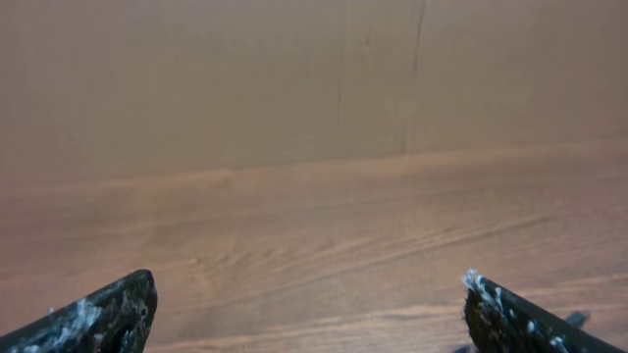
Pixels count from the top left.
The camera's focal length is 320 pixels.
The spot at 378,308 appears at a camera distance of 14 in.
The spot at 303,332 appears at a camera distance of 13 in.
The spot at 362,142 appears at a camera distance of 27 in.
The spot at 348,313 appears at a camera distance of 14 in.
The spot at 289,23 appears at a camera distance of 21 in.
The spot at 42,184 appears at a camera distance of 24 in.
